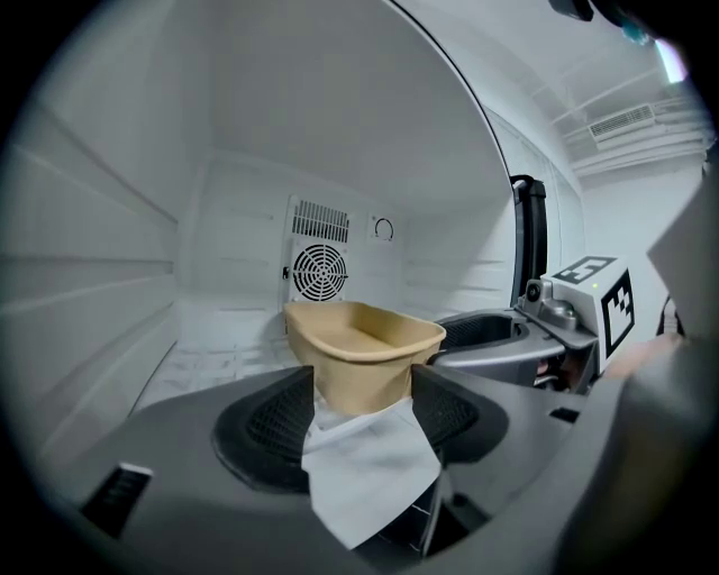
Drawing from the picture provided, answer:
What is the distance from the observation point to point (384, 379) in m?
0.086

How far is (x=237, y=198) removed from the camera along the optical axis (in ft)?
0.533

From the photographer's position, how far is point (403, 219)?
1.082 feet

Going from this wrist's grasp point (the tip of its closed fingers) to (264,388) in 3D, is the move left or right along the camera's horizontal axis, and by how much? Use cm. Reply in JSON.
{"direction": "left", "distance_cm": 4.7}

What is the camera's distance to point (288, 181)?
0.644 ft

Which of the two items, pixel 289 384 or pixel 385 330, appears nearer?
pixel 289 384

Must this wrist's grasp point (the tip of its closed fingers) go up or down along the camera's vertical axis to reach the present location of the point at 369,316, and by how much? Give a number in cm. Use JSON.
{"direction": "up", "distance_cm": 2.3}

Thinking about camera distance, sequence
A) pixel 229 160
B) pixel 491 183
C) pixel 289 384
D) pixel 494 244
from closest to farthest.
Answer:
pixel 289 384 → pixel 229 160 → pixel 491 183 → pixel 494 244

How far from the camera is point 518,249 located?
0.201 meters

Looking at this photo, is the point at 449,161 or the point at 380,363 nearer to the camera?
the point at 380,363

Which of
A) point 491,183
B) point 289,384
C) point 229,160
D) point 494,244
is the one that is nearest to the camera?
point 289,384

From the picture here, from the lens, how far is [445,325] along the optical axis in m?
0.162

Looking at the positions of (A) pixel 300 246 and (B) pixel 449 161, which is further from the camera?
(A) pixel 300 246

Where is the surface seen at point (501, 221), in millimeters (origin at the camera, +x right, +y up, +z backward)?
(204, 95, -200)

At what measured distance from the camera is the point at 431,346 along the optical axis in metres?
0.106

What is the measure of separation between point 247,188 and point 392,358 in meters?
0.238

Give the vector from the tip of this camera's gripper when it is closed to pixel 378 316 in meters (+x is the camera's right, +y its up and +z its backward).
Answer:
(0.007, 0.024, -0.055)

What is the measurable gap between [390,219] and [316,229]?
0.518 ft

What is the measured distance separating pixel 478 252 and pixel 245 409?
302 mm

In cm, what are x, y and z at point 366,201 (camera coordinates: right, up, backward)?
(0.6, 14.8, -27.9)

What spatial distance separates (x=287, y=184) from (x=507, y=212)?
315mm

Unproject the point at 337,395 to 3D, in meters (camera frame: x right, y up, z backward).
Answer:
(-0.015, -0.063, -0.087)

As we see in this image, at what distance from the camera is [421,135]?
0.402 feet

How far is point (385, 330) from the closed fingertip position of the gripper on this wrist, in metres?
0.050

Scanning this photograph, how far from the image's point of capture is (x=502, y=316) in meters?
0.145

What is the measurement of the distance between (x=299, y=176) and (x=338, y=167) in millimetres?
58
